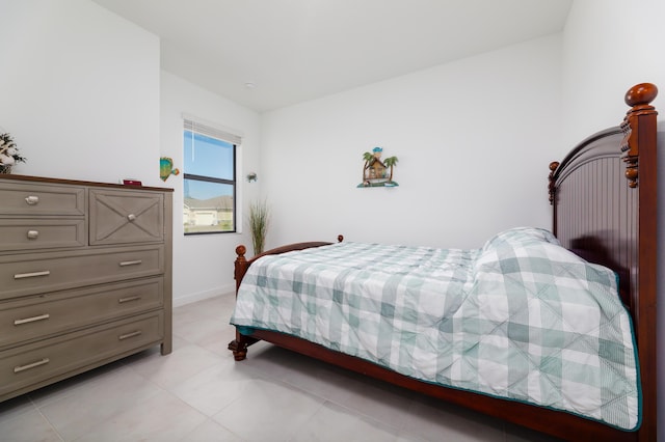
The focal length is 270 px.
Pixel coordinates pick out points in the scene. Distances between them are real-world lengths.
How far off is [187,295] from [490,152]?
3789 mm

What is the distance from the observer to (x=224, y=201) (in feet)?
13.1

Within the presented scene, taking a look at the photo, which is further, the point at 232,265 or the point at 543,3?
the point at 232,265

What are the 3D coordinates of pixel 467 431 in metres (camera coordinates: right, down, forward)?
(0.68, 1.06, 1.38)

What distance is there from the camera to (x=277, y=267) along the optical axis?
6.20 feet

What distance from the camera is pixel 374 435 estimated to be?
1.34 meters

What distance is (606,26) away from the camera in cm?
155

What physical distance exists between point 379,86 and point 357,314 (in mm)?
2923

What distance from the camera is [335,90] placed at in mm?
3666

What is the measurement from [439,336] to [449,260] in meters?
0.90

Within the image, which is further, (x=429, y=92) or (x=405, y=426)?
(x=429, y=92)

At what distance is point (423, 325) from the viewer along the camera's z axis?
4.44 ft

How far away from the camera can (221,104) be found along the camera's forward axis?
375 cm

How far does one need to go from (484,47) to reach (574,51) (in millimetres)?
785

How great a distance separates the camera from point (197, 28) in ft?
7.98

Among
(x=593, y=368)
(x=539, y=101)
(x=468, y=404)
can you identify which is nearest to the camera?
(x=593, y=368)

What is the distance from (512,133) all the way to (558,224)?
3.27ft

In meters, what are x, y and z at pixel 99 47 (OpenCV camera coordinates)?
(-1.89, -1.41, 2.21)

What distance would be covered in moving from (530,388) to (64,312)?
2488 mm

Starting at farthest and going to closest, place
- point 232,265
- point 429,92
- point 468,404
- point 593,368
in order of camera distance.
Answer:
point 232,265, point 429,92, point 468,404, point 593,368

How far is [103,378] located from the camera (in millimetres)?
1812

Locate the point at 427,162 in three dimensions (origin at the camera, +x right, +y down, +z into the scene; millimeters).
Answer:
(1080, -667, 3111)

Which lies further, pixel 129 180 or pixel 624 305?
pixel 129 180
